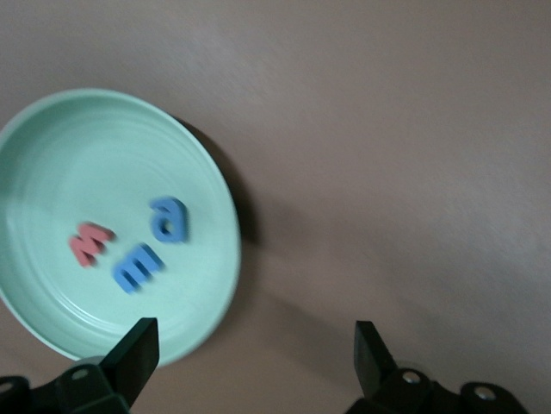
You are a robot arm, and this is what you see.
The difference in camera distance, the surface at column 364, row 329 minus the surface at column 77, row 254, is -11.6 cm.
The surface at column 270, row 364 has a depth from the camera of 25.9 cm.
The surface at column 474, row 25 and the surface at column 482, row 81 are 3.4 cm apart.
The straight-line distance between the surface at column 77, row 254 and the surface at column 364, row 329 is 22.4 cm.
